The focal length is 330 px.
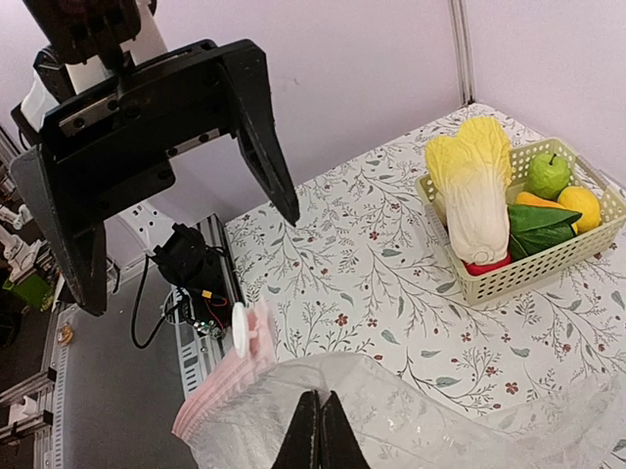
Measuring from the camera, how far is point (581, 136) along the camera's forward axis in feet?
1.656

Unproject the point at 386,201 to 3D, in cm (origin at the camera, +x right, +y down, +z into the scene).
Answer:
(13.5, -5.8, 61.1)

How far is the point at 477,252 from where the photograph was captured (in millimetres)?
346

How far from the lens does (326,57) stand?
62.6cm

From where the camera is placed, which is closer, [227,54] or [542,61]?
[227,54]

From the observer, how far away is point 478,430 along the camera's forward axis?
0.308m

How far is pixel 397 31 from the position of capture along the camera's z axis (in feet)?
2.096

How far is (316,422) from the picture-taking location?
74 mm

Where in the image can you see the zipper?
[217,396]

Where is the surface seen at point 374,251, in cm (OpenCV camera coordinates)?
(9.8, 3.0, 54.1)

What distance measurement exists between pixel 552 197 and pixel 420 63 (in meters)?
0.454

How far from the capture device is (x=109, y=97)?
12.9 centimetres

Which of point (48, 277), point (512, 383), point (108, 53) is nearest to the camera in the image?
point (108, 53)

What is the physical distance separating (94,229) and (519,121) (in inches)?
33.40

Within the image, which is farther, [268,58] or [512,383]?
[268,58]

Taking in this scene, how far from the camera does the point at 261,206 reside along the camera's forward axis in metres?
0.722

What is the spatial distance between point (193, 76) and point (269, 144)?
0.054 m

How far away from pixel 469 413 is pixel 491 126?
1.232 ft
